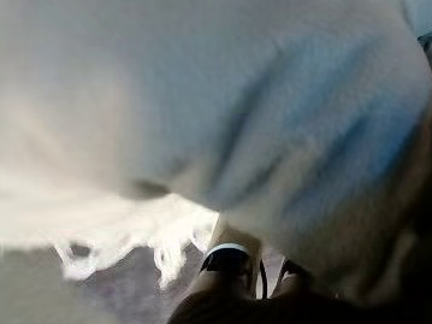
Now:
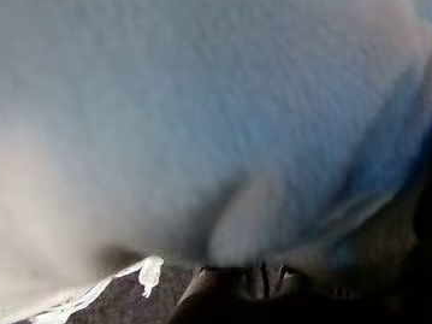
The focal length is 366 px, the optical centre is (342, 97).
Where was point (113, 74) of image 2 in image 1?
out of view
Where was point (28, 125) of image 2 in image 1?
out of view
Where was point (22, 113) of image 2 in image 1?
out of view
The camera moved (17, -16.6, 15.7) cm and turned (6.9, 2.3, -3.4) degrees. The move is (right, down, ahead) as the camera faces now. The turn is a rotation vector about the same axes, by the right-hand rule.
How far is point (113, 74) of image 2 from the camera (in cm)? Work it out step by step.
Same point in image 1: out of view, so can't triangulate
Estimated depth ~ 5.4 cm
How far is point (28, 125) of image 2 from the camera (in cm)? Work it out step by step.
Same point in image 1: out of view, so can't triangulate
Estimated depth ~ 5.4 cm
